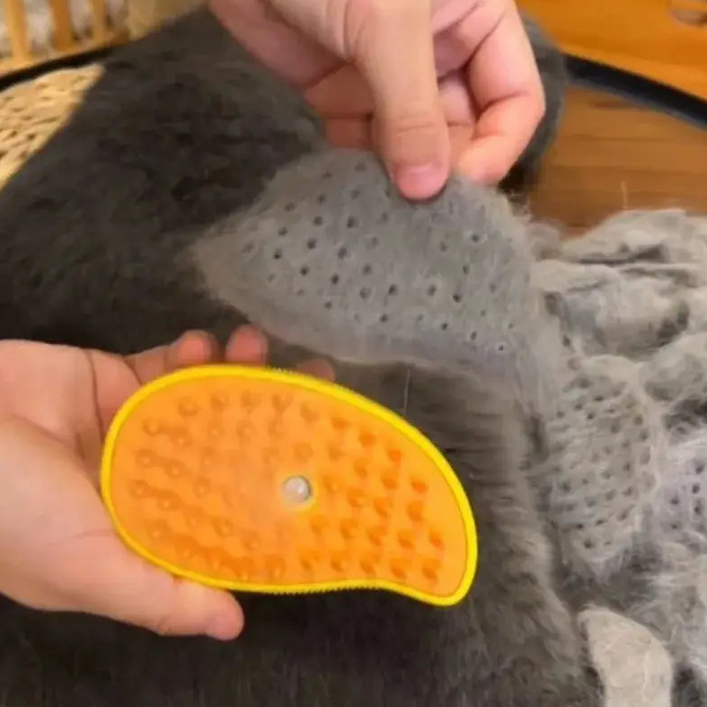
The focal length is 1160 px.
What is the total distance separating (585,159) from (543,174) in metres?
0.03

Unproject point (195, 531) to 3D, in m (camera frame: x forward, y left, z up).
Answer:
(0.41, 0.06, -0.06)

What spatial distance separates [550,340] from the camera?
50cm

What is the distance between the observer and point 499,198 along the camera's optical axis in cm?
49

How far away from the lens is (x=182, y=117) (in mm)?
594

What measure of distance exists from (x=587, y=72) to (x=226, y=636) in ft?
1.41

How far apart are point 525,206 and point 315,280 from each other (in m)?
0.19

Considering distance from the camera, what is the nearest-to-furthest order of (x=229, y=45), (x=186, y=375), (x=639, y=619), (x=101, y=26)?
1. (x=186, y=375)
2. (x=639, y=619)
3. (x=229, y=45)
4. (x=101, y=26)

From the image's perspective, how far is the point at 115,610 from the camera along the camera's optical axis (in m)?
0.42

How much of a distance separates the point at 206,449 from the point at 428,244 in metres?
0.12

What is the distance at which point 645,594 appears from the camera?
0.49 meters

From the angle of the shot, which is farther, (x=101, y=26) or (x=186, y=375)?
(x=101, y=26)

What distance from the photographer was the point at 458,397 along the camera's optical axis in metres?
0.45

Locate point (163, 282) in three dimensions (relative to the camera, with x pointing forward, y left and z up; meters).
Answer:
(0.55, 0.09, 0.03)

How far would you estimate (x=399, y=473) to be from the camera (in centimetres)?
39

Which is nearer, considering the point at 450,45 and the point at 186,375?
the point at 186,375

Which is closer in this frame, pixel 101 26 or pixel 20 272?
pixel 20 272

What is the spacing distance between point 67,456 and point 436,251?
162 mm

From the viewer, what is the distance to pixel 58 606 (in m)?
0.45

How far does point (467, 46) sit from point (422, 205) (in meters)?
0.12

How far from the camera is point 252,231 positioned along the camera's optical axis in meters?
0.46

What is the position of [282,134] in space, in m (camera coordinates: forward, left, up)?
(0.59, 0.04, 0.11)

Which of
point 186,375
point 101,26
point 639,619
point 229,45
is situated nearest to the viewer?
point 186,375
